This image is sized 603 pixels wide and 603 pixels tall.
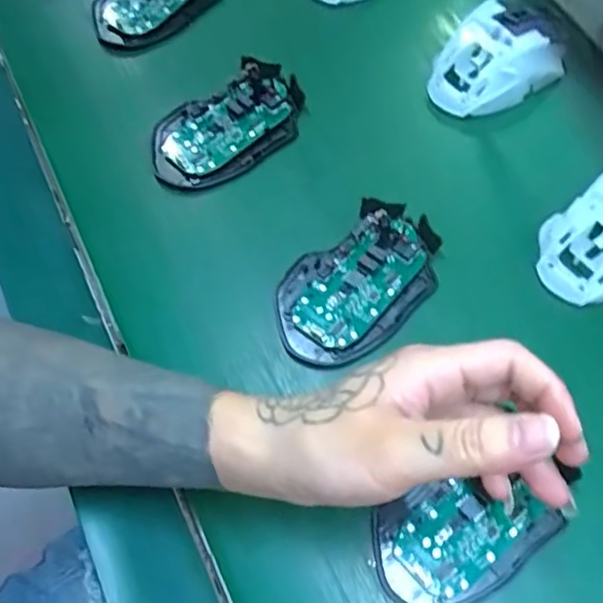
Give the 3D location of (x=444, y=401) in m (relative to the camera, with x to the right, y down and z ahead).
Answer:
(0.058, 0.041, 0.238)

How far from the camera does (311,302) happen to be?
1.196 feet

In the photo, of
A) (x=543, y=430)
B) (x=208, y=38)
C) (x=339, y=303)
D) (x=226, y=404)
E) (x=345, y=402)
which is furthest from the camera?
(x=208, y=38)

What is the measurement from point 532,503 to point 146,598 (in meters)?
0.205

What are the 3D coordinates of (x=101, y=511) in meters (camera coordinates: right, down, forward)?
(-0.103, 0.110, 0.309)

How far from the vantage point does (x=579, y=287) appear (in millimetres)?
355

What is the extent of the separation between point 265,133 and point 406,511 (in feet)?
0.907

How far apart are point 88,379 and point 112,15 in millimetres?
341

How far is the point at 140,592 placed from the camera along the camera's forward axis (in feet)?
0.977

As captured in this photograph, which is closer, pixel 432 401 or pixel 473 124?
pixel 432 401

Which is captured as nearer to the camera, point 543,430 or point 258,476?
point 543,430

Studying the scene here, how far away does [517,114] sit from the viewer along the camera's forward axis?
453mm

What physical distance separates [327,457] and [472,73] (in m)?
0.331

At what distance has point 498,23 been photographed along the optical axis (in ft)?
1.419

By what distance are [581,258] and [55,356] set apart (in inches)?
11.91

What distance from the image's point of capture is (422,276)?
1.234ft

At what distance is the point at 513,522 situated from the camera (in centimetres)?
29.0

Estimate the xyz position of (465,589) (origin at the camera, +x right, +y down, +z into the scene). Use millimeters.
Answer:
(81, 142, 277)

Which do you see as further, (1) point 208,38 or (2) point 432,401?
(1) point 208,38

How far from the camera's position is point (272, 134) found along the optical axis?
0.433 metres

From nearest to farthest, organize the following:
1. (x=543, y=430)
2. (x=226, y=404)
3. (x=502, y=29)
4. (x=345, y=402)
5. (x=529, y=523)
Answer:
(x=543, y=430) < (x=345, y=402) < (x=226, y=404) < (x=529, y=523) < (x=502, y=29)

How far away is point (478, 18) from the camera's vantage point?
434 millimetres

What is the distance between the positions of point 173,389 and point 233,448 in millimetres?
41
